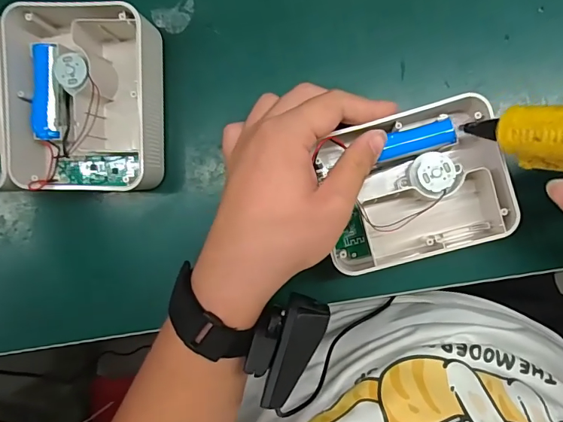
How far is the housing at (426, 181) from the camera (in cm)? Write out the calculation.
Edge pixels: (330, 254), (519, 206)
Actual size: about 13.8 cm
Size in pixels = sqrt((519 - 330)^2 + (254 - 206)^2) = 195 px
Focal length: about 430 px
Depth = focal length * actual size / size in pixels = 430 * 13.8 / 195 = 30.4 cm
